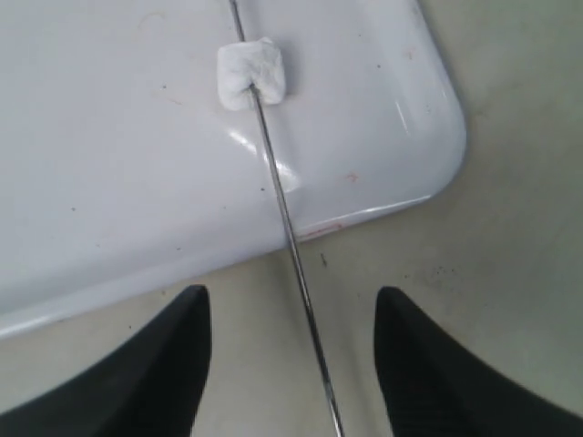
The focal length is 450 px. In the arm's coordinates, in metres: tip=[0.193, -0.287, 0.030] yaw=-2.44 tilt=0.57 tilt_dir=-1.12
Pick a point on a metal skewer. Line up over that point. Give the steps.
Metal skewer: at (293, 247)
Spot straight below the gripper: (278, 310)
Offset right in the image ≈ 0.005 m
Offset up in the image ≈ 0.022 m
Image right, in the arm's axes = (cos(yaw), sin(yaw)) = (cos(-2.44), sin(-2.44)) = (-0.764, -0.645)
Image up, in the arm's axes = (-sin(yaw), cos(yaw)) = (0.645, -0.764)
Move = offset right · image right + offset up · image up = 0.005 · (-0.764, -0.645) + 0.022 · (0.645, -0.764) = (0.010, -0.020) m
New position = tip + move = (0.193, -0.287) + (0.010, -0.020) = (0.203, -0.307) m
Distance to move = √(0.010² + (-0.020)²) = 0.022 m
Already lined up (within 0.02 m)? 0.022 ≥ 0.02, so no
